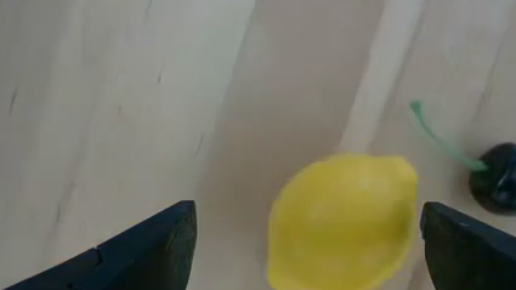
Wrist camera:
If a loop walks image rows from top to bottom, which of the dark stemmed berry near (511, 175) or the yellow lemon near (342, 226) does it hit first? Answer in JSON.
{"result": "the dark stemmed berry"}
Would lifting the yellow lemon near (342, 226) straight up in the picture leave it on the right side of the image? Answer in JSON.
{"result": "yes"}
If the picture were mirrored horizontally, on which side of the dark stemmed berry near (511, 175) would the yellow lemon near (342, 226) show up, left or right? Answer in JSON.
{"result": "right"}
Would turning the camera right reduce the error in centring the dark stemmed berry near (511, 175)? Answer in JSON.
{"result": "yes"}
